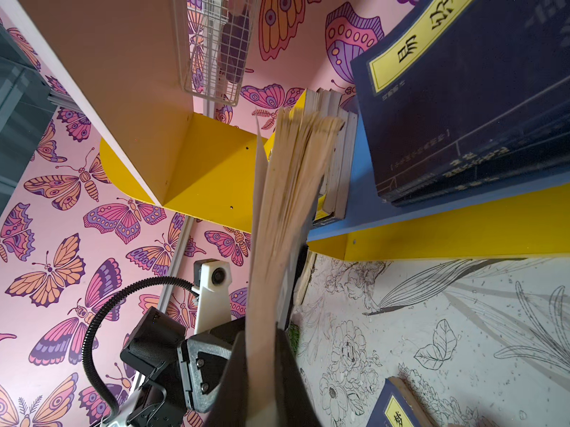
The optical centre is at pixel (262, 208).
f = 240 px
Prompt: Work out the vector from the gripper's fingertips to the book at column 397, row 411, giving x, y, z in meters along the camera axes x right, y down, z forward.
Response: [0.174, 0.188, 0.206]

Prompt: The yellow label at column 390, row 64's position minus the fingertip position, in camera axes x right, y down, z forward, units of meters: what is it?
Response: [0.110, -0.162, 0.105]

